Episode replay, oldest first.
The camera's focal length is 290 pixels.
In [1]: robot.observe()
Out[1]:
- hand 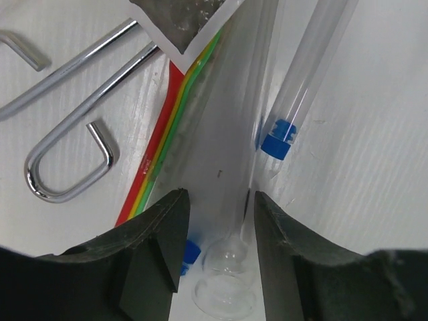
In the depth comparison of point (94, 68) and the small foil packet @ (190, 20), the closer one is the small foil packet @ (190, 20).
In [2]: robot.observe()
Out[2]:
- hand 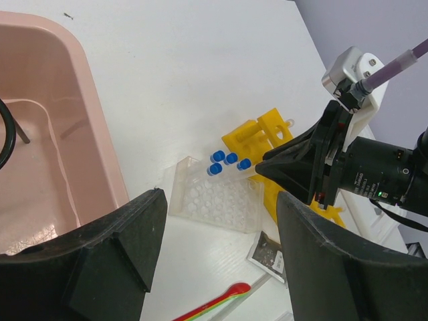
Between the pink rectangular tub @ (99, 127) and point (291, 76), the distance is 20 inches.
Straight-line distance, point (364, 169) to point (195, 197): 9 inches.
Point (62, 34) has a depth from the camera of 9 inches.
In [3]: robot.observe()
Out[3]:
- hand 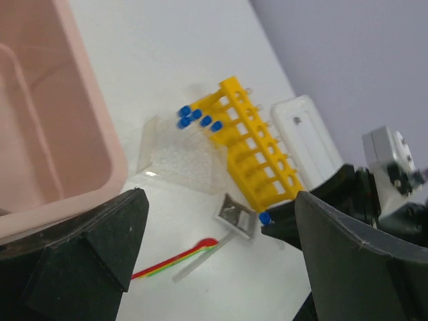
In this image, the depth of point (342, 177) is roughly 11 inches.
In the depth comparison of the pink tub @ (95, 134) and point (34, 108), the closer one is the pink tub @ (95, 134).
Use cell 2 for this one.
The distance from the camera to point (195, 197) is 16 inches.
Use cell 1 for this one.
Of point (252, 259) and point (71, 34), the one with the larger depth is point (252, 259).
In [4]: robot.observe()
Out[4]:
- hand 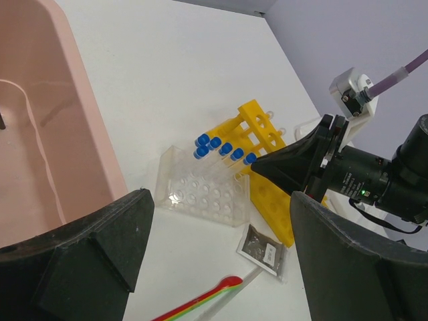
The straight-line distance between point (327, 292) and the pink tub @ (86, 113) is 7 inches.
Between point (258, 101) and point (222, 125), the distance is 7 inches.
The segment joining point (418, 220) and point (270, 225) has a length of 9 inches.
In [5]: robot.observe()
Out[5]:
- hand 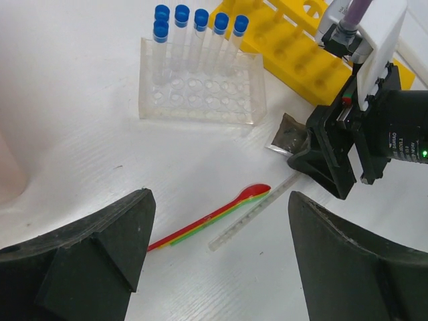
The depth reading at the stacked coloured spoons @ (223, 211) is 12 inches.
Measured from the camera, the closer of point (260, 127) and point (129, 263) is point (129, 263).
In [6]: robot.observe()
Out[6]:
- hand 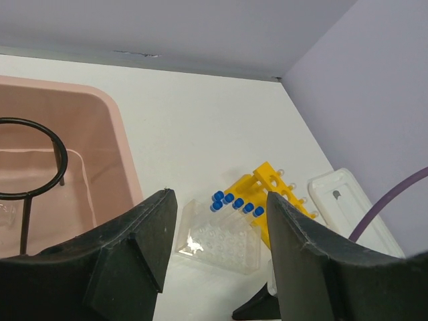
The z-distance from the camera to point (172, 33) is 24 inches.
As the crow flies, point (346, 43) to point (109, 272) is 34 inches.
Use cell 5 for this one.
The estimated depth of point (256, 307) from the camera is 11 inches.
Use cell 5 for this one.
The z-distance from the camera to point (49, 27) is 12 inches.
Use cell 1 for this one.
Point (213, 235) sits 6 inches from the camera.
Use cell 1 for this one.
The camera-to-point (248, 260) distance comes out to 6 inches.
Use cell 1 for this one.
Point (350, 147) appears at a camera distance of 6 inches.
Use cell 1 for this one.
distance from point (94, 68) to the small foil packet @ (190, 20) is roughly 2 inches
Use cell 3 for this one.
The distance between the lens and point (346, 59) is 29 inches.
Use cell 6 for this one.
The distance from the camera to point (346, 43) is 30 inches.
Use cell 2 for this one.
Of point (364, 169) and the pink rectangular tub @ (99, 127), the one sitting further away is point (364, 169).
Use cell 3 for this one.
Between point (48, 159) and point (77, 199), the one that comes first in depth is point (77, 199).
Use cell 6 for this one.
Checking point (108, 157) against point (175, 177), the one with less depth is point (108, 157).
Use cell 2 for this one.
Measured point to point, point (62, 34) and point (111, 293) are 8 inches apart.
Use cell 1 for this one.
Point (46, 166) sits 6 inches from the camera.
